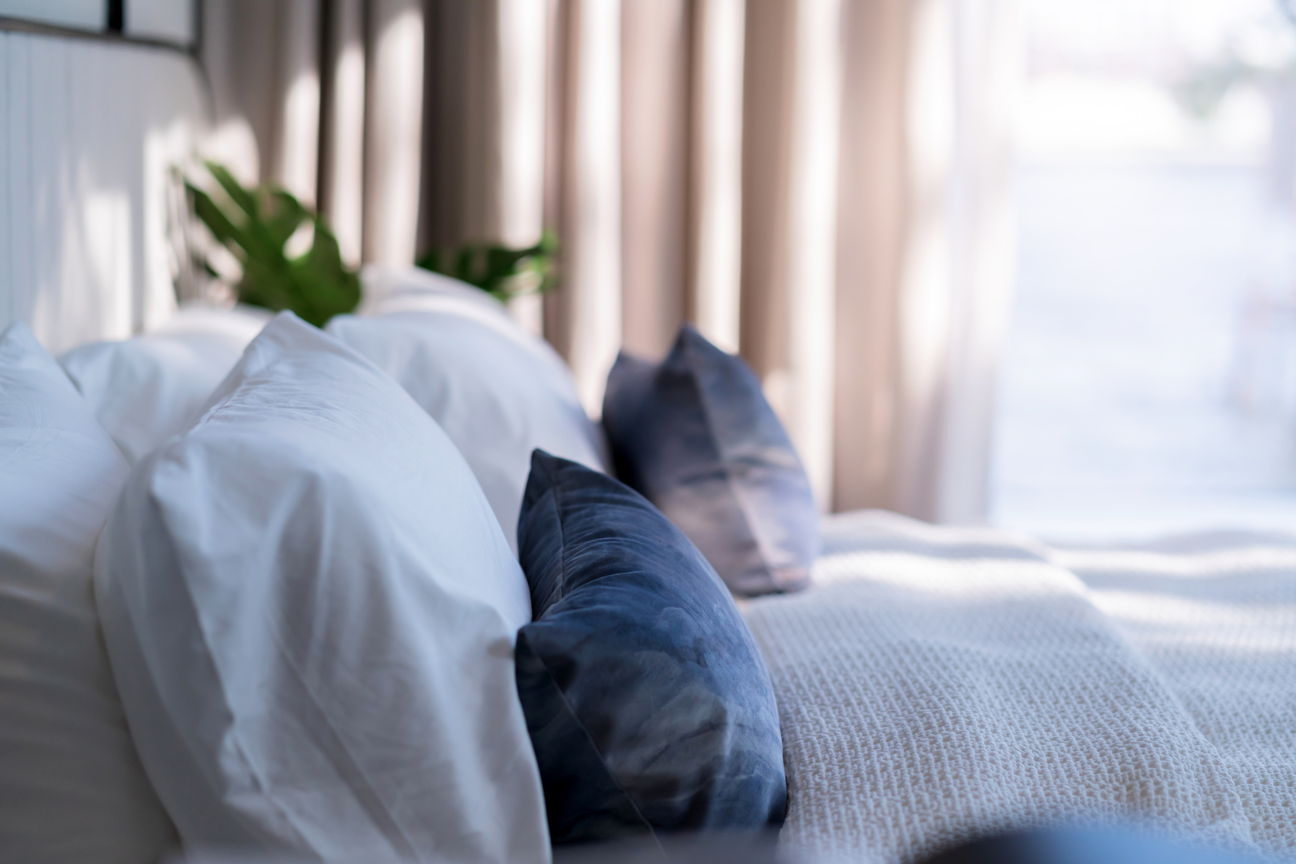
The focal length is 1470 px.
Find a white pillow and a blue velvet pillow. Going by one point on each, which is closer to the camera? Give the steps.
White pillow: at (473, 380), depth ~ 197.3 cm
Blue velvet pillow: at (636, 671), depth ~ 132.3 cm
Depths: 132.3 < 197.3
Answer: blue velvet pillow
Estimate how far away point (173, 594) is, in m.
1.22
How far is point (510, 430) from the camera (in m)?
1.97
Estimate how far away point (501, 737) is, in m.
1.30
